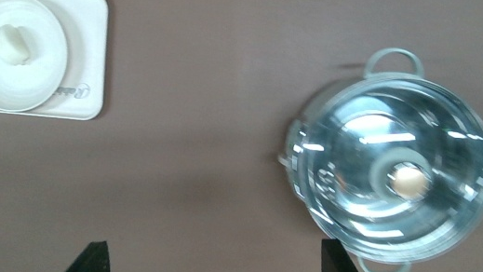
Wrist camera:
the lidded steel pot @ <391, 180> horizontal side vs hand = right
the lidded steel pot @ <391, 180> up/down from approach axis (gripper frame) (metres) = down 0.043
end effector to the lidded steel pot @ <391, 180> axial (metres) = 0.242
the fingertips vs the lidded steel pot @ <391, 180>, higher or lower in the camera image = lower
